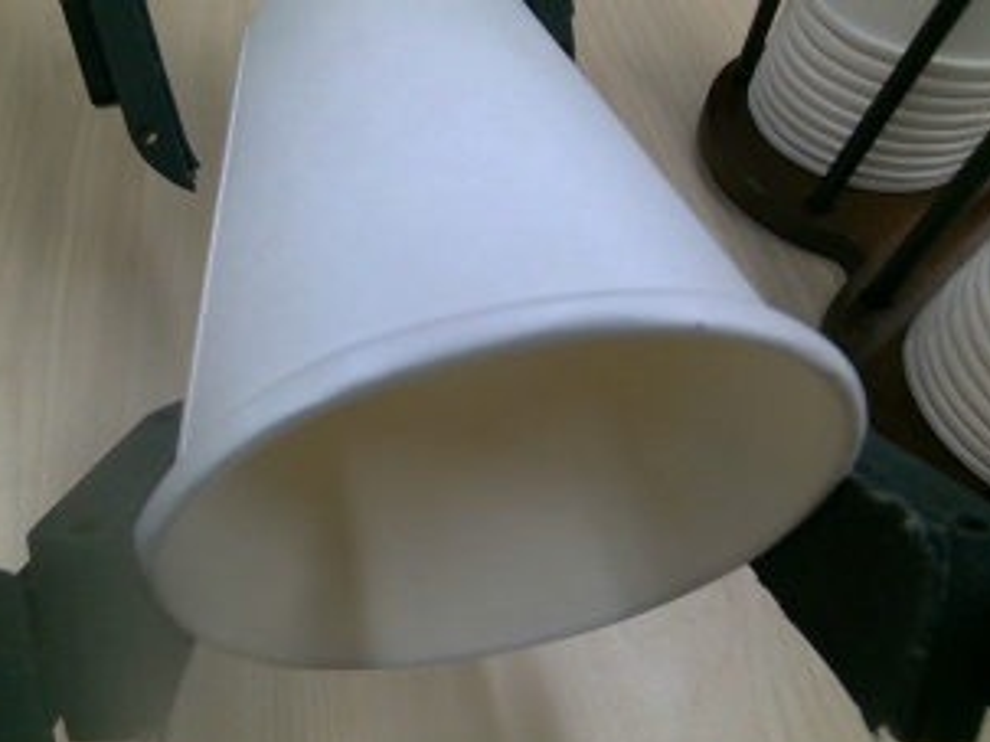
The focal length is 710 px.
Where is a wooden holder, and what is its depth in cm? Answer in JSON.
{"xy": [753, 155], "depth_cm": 23.5}
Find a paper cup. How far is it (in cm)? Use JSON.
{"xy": [465, 328], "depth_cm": 4.8}
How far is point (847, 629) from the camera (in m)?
0.078
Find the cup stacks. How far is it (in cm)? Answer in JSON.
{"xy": [985, 328], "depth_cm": 16.3}
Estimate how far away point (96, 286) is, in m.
0.224
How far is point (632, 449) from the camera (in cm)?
8.9
